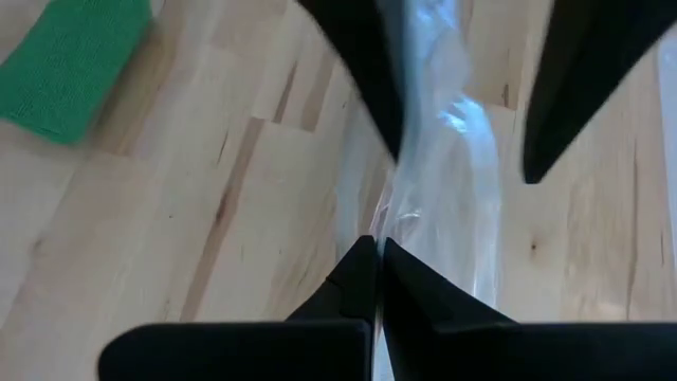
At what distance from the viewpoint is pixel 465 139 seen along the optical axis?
23.1 cm

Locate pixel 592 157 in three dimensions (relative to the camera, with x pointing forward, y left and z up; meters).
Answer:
(0.232, -0.169, 0.023)

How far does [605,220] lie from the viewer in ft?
0.731

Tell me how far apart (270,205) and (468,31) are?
18.7 centimetres

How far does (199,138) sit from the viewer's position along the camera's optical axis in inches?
8.44

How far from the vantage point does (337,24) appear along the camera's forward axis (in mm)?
72

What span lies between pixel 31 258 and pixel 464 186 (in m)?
0.261

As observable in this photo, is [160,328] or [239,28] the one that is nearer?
[160,328]

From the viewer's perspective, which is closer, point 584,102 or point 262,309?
point 584,102

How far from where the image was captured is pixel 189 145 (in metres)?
0.213

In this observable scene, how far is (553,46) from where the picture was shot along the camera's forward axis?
80mm

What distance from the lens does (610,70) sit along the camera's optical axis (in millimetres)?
67

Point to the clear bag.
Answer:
(389, 217)

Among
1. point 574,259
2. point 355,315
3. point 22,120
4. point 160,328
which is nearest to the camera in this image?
point 160,328

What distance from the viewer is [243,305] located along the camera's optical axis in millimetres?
195

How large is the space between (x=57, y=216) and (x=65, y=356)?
0.077 meters

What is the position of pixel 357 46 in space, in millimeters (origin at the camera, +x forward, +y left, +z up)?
(75, -3, 32)
